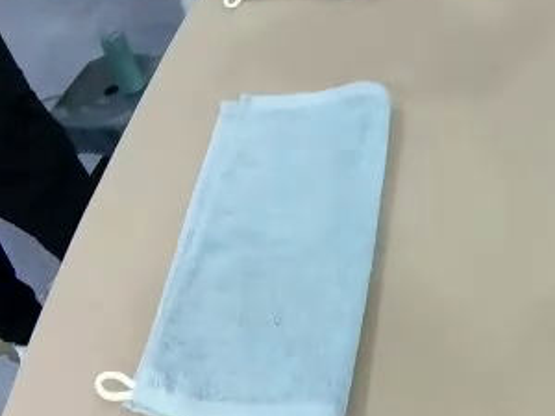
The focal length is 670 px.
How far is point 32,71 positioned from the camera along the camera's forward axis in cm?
250.9

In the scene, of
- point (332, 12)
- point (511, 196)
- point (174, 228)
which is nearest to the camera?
point (511, 196)

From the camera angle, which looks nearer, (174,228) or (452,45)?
(174,228)

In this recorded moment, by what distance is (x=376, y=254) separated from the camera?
546mm

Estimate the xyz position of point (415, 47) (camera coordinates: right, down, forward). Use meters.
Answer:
(0.147, -0.178, 0.713)

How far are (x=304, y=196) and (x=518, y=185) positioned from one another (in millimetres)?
191

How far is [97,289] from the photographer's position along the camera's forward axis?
0.576 meters

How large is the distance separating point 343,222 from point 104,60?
1.254m

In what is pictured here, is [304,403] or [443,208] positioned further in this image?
[443,208]

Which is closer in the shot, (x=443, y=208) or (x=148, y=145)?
(x=443, y=208)

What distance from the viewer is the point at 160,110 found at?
0.724 meters

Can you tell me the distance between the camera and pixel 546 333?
46.6cm

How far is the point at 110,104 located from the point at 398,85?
1.000m

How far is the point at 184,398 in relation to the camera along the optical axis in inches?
19.34

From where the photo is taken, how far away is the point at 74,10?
275.8 cm

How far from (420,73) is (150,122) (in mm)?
290

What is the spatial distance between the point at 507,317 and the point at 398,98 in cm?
27.1

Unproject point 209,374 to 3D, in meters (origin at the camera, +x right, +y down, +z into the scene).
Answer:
(-0.053, 0.126, 0.501)

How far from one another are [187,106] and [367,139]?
208 millimetres

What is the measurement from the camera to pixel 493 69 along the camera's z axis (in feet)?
2.191

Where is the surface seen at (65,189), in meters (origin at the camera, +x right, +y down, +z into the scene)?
(-0.351, -0.033, 1.075)

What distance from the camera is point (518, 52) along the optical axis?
26.79 inches

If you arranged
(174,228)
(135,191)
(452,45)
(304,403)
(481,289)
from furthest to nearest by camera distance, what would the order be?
(452,45) → (135,191) → (174,228) → (481,289) → (304,403)
